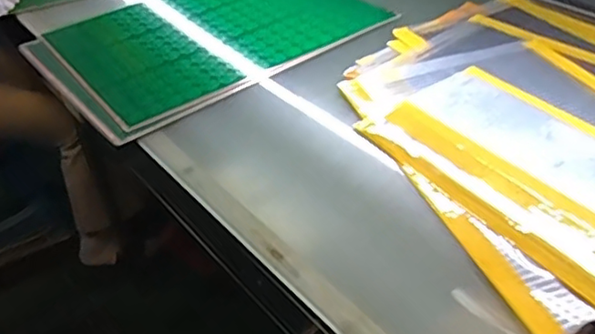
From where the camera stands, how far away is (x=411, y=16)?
133.9cm

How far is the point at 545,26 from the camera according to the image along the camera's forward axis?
1.06 meters

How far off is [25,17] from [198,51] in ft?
1.48

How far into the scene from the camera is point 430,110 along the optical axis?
2.894 feet

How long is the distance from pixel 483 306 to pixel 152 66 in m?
0.64

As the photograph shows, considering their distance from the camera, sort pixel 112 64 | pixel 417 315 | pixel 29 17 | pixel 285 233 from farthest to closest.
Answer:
1. pixel 29 17
2. pixel 112 64
3. pixel 285 233
4. pixel 417 315

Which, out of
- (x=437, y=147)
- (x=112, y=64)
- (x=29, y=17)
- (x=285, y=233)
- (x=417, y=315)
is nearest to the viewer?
(x=417, y=315)

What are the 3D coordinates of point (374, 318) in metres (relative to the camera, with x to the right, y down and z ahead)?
(0.078, 0.154, 0.620)

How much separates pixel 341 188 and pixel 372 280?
0.15 m

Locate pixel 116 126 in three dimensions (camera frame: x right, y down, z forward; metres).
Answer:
(-0.268, -0.061, 0.865)

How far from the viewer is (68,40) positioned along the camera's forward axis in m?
1.07

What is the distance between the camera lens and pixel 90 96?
3.033 ft

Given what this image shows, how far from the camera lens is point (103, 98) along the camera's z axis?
91.8 cm

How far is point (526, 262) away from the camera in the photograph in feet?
2.16

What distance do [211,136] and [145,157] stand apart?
10.1 cm

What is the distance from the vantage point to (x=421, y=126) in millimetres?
861

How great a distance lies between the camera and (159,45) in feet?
3.40

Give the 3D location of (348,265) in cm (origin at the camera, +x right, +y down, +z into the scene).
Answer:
(5.6, 11.0, 67.5)

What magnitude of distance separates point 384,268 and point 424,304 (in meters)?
0.06

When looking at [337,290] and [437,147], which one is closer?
[337,290]

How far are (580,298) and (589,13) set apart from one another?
2.221ft

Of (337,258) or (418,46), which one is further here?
(418,46)
